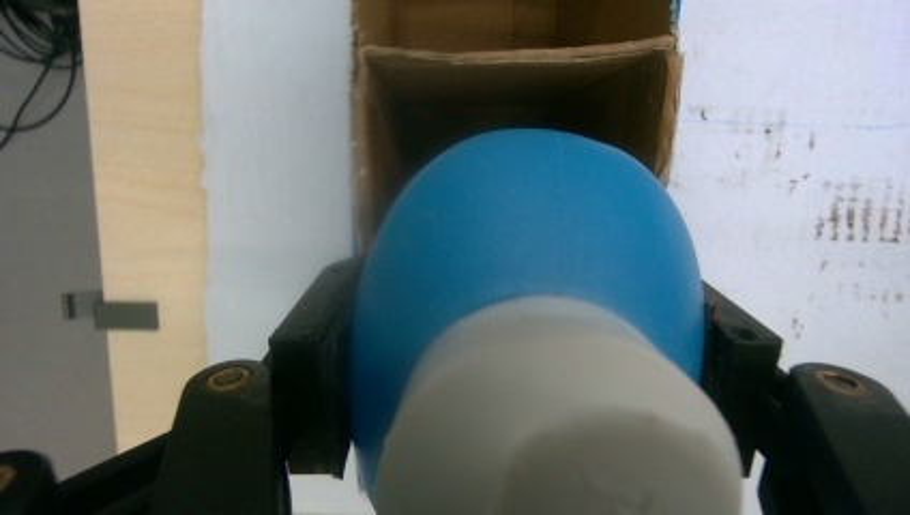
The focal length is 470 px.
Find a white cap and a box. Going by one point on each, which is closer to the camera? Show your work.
White cap: at (556, 449), depth ≈ 4.6 cm
Box: at (473, 67), depth ≈ 15.2 cm
Compare the depths: 4.6 < 15.2
Answer: white cap
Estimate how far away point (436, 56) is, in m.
0.138
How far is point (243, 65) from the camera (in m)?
0.308
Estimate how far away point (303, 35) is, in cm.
30.4
